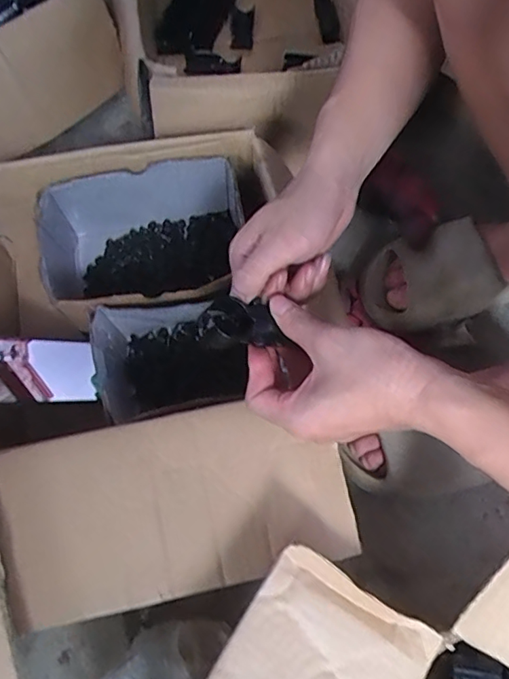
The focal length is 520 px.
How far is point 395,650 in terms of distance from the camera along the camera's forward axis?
354 mm

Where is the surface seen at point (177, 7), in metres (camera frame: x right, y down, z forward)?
(-0.113, -0.489, 0.759)

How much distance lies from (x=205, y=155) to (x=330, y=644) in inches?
18.22

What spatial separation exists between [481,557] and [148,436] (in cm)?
35.4

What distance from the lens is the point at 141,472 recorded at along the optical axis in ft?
1.331

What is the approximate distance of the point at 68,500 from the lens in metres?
0.398

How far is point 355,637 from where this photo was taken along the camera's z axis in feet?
1.150

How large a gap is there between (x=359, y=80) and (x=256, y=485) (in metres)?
0.319

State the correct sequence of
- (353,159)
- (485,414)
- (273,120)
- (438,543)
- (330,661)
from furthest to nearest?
(273,120) > (438,543) > (353,159) > (330,661) > (485,414)

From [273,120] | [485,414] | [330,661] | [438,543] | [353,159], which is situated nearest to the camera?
[485,414]

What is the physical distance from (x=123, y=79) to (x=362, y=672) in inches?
28.82

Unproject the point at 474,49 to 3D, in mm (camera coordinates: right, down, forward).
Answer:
(148, -195, 347)

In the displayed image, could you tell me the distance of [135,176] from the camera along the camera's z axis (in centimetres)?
54.8

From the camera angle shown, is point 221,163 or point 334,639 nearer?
point 334,639

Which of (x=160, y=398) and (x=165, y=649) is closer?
(x=165, y=649)

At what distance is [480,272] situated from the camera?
532 millimetres

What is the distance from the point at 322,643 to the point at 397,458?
192 mm

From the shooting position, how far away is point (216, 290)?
1.665ft

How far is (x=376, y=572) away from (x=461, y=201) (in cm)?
44.7

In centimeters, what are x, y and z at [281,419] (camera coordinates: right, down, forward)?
(1.8, 5.3, 34.0)

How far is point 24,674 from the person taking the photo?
479 millimetres

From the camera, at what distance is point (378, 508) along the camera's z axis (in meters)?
0.528

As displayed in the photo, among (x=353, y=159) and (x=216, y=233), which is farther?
(x=216, y=233)
